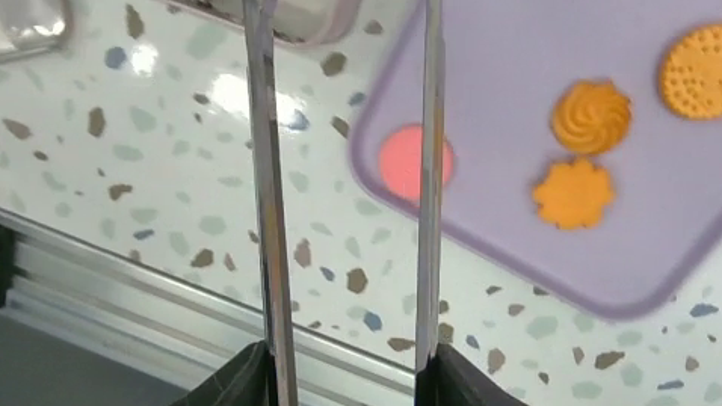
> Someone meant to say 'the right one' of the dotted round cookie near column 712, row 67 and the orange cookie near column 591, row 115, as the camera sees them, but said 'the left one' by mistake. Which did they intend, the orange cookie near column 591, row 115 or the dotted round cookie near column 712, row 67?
the dotted round cookie
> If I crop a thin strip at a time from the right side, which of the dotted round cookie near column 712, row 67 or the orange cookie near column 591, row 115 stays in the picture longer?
the orange cookie
